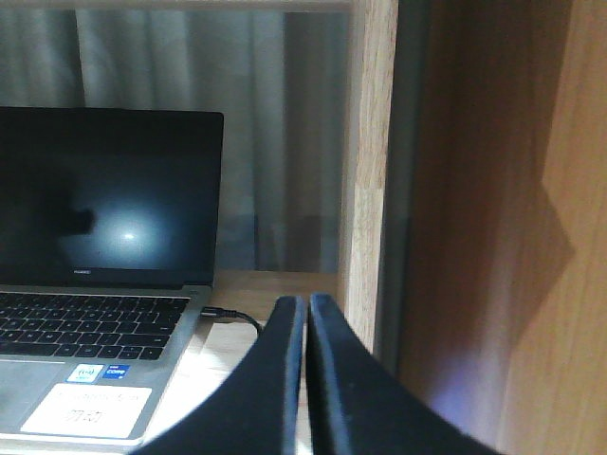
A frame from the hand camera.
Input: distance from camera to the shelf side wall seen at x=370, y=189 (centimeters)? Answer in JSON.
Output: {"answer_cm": 28.5}
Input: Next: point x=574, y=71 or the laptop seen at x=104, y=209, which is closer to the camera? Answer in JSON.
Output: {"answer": "point x=574, y=71"}
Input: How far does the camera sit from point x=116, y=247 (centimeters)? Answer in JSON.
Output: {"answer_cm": 56.6}
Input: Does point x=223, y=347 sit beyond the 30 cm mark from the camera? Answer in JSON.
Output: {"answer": true}
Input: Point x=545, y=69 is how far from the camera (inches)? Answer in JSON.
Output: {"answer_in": 13.7}
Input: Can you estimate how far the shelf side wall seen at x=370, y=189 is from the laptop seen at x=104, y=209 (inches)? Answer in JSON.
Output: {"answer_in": 15.8}
